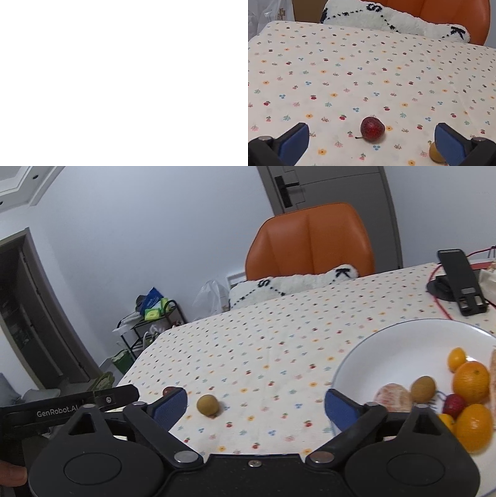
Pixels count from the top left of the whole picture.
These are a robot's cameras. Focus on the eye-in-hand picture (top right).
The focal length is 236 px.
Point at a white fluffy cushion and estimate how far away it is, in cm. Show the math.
Position in the image: (394, 17)
Edge pixels: (324, 8), (465, 27)
Size in the image = √((465 − 324)² + (27 − 8)²) = 142 px
Actual size ≈ 45.4 cm
Depth = focal length × actual size ÷ size in the image = 236 × 45.4 ÷ 142 = 75.5 cm
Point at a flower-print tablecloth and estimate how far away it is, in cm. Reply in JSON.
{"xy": [376, 74], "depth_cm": 33.8}
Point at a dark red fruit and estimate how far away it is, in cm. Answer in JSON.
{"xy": [373, 128], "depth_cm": 22.6}
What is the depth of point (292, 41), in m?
0.371
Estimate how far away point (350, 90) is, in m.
0.297
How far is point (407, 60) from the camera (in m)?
0.390
